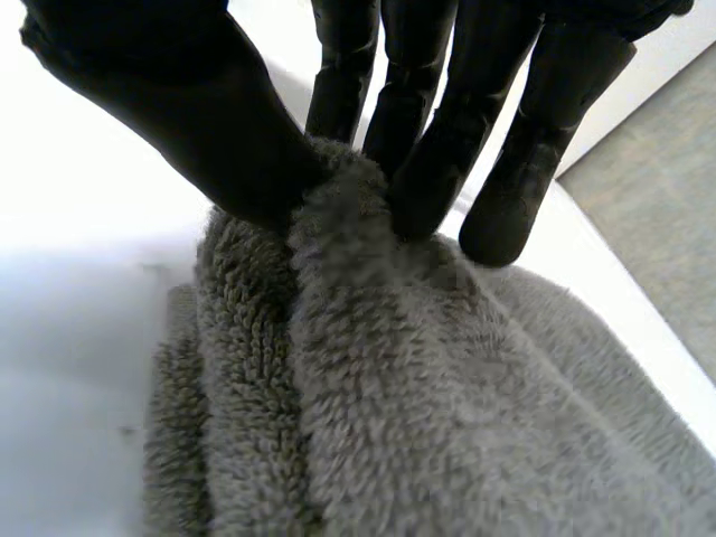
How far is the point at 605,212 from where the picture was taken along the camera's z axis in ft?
2.49

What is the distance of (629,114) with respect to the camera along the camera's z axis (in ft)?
2.52

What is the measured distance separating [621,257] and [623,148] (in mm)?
207

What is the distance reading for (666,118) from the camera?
72.5 centimetres

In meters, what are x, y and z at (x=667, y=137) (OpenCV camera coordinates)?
(0.513, -0.209, 0.714)

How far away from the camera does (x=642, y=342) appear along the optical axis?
0.48 meters

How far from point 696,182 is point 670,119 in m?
0.13

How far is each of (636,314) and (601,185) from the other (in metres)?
0.33

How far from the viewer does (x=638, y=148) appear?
747 mm

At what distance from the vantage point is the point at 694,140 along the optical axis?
67.8 cm

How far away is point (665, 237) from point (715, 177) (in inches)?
4.15

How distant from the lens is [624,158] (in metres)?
0.76

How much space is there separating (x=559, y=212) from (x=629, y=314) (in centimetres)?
19.3

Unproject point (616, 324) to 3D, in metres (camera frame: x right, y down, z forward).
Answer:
(0.276, 0.063, 0.460)

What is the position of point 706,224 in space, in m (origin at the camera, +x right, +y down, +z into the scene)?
(0.506, -0.058, 0.627)

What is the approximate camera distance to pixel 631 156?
75.4cm

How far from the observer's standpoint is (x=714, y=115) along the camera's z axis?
66.6cm
